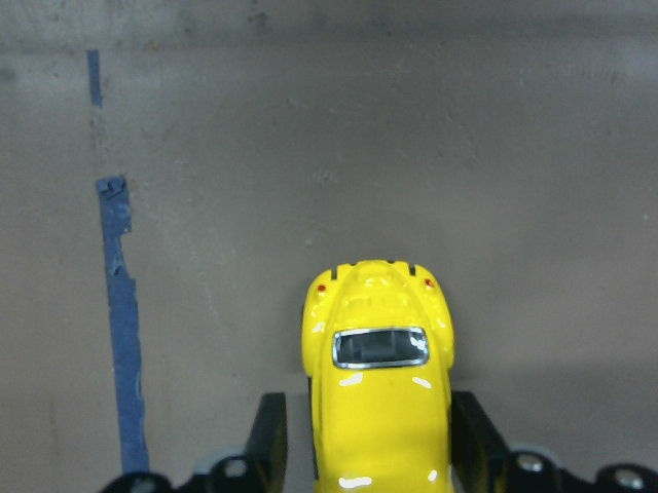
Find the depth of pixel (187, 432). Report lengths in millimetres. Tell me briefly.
The distance from the camera to pixel (187, 432) is 169 millimetres.

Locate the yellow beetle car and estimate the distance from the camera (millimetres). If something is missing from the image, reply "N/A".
(380, 412), 127 millimetres

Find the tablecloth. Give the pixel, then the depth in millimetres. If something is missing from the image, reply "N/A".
N/A

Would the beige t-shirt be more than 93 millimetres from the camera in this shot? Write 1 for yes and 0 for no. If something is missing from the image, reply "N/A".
N/A

